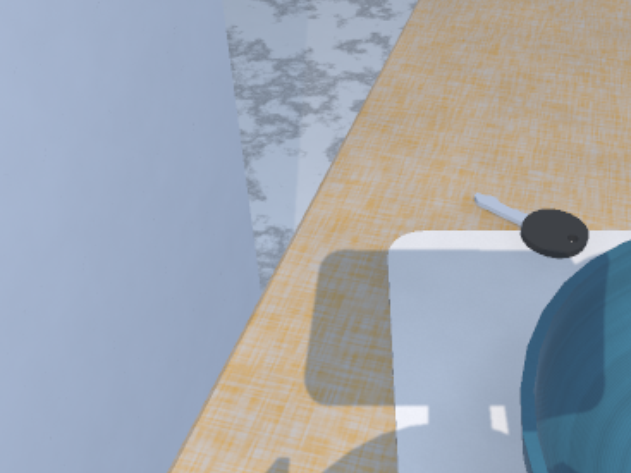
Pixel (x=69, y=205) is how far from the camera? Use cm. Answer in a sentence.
The camera's distance to pixel (x=69, y=205) comes out to 57.9 cm.

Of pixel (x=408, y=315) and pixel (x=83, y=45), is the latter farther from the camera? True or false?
true

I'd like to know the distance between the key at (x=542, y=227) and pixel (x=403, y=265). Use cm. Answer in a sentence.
The key at (x=542, y=227) and pixel (x=403, y=265) are 5.3 cm apart.

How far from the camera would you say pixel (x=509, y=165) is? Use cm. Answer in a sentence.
From the viewpoint of this photo, pixel (x=509, y=165) is 29.3 cm away.

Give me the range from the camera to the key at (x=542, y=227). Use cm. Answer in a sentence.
The key at (x=542, y=227) has a depth from the camera of 25.6 cm.

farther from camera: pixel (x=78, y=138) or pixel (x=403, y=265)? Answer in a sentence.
Of pixel (x=78, y=138) and pixel (x=403, y=265), the camera is farther from pixel (x=78, y=138).

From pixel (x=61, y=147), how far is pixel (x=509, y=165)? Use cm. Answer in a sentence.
The real-world distance between pixel (x=61, y=147) and pixel (x=509, y=165) is approximately 37.3 cm.

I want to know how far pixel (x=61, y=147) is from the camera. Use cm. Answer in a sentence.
The picture puts pixel (x=61, y=147) at a depth of 55.8 cm.

